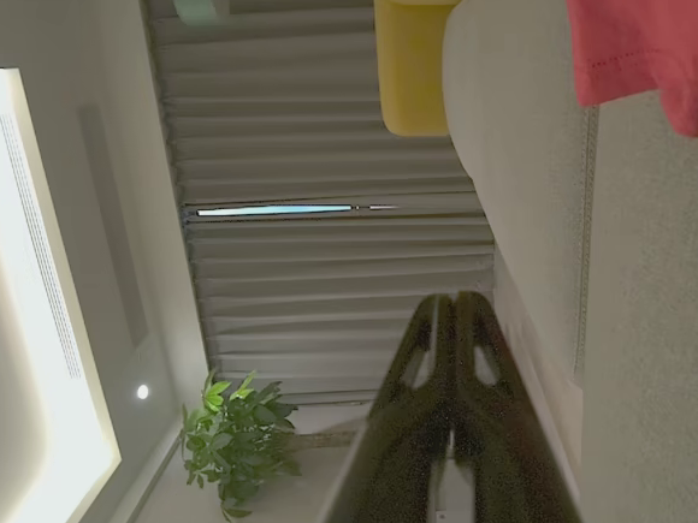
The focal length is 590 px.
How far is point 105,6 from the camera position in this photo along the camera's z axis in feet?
11.72

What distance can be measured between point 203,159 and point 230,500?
2047 mm

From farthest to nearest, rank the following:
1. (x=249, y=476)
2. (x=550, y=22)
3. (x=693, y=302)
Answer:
(x=249, y=476) → (x=550, y=22) → (x=693, y=302)

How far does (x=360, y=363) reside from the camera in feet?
14.10

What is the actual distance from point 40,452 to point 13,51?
197.2 centimetres

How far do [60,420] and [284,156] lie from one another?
6.321 ft

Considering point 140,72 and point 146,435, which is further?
point 146,435

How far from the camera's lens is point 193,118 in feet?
12.48

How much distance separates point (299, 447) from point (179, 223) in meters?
1.60

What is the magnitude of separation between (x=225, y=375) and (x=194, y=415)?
0.74m

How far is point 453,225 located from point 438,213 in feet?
0.41

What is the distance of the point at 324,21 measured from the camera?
11.502 feet

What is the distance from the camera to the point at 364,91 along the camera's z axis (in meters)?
3.62

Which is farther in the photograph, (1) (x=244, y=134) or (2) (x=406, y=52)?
(1) (x=244, y=134)

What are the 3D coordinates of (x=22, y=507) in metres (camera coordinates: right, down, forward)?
(-1.580, 1.208, 3.143)

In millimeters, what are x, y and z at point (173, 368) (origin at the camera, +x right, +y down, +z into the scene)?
(-1195, 746, 4368)

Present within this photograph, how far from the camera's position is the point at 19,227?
3.17 metres

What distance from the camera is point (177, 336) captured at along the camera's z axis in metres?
4.27

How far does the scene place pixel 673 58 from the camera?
0.19 metres

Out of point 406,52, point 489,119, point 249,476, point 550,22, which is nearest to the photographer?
point 550,22

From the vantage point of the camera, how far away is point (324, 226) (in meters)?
3.96

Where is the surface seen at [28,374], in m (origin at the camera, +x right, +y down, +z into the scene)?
(-1.576, 0.564, 3.218)

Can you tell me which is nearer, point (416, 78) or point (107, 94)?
point (416, 78)
